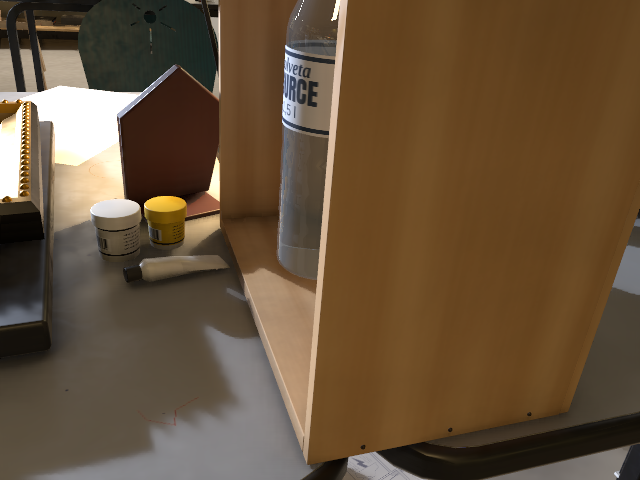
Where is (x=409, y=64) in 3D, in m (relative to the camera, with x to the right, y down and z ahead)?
(0.038, -0.075, 0.248)

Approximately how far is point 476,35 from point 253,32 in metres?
0.325

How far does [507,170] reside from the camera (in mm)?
290

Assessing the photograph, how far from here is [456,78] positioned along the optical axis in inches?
10.17

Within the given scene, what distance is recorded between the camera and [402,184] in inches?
10.82

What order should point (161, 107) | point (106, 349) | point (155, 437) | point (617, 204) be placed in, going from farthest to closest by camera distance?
point (161, 107)
point (106, 349)
point (155, 437)
point (617, 204)

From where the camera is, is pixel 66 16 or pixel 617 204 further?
pixel 66 16

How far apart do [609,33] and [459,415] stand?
0.233m

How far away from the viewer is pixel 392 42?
0.242 metres

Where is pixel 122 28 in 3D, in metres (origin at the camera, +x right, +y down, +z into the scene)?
(-0.649, -0.695, 1.901)

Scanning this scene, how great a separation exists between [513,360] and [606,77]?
0.173 m

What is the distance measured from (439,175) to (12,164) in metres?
0.478

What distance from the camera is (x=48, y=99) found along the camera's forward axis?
1020 mm

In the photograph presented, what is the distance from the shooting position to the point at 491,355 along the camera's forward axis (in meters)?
0.350

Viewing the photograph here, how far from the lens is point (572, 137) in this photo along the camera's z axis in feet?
0.962

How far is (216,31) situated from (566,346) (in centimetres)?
576.6

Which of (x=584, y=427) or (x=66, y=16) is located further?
(x=66, y=16)

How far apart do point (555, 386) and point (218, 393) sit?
225 millimetres

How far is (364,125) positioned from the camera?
255 mm

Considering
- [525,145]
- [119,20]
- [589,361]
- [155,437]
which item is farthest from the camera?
[119,20]

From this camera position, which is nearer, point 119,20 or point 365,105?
point 365,105

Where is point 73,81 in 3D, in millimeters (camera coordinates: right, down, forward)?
(-1811, -1164, 4254)

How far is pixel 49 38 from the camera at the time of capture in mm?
5737
